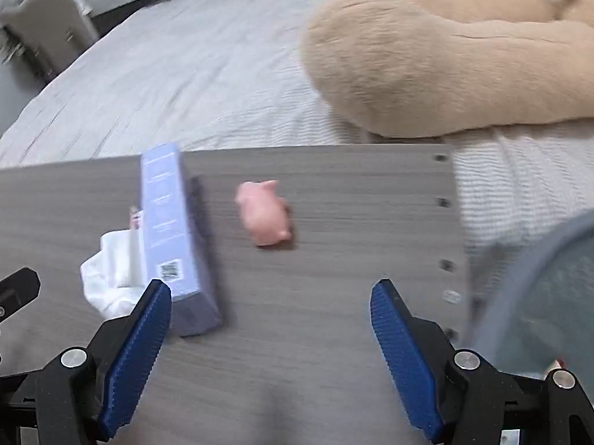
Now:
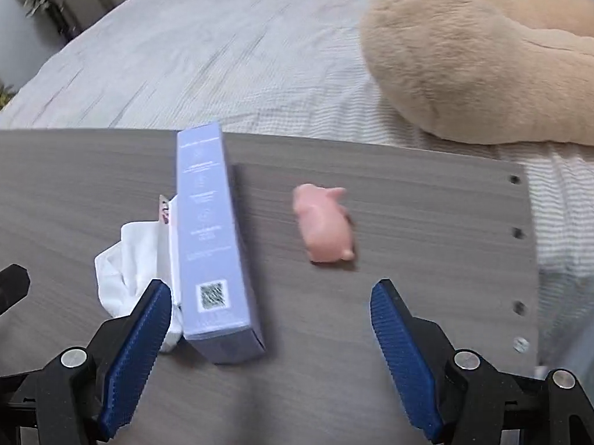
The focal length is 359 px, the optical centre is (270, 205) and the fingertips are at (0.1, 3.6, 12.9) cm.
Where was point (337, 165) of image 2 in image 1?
[280, 166]
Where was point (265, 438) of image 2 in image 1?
[226, 395]
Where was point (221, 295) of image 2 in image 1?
[177, 270]
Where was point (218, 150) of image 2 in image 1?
[173, 163]
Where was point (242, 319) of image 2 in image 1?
[193, 287]
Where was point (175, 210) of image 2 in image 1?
[143, 216]
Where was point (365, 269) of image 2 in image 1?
[304, 247]
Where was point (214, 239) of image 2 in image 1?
[170, 230]
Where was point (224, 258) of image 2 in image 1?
[178, 243]
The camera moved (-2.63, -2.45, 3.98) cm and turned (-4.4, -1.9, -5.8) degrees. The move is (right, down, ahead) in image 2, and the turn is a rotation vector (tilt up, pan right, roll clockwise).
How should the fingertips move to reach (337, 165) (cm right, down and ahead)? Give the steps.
In image 1: (280, 166)
Lens distortion: small
Without the rotation = (280, 166) rotated by (4.4, 1.9, 5.8) degrees = (297, 140)
Shift in x = 297 − 337 = -40 px
Pixels from centre = 297 − 270 = 27 px
Depth = (focal length × move right − pixels from centre × move ahead) ÷ shift = (359 × (-2.63) − 27 × 3.98) ÷ (-40) = (-944.17 − 107.46) ÷ (-40) = -1051.63 ÷ (-40) = 26.3 cm
Right of the camera = (x − centre x) × depth ÷ focal length = (337 − 270) × 26.3 ÷ 359 = 4.9 cm
Down from the camera = (y − centre y) × depth ÷ focal length = (165 − 205) × 26.3 ÷ 359 = -2.9 cm
Offset = (right, down, depth) − fingertips = (4.9, -2.9, 26.3) − (0.1, 3.6, 12.9) = (4.8, -6.5, 13.4) cm
Between the fingers? no
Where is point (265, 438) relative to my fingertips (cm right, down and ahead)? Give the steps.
In image 1: (226, 395)
Lens distortion: too large to triangulate
Estimated depth ≈ 15.1 cm
Right of the camera ≈ -0.3 cm
Down from the camera ≈ 11.6 cm
Offset = (right, down, depth) − fingertips = (-0.3, 11.6, 15.1) − (0.1, 3.6, 12.9) = (-0.4, 8.0, 2.2) cm
Between the fingers? no
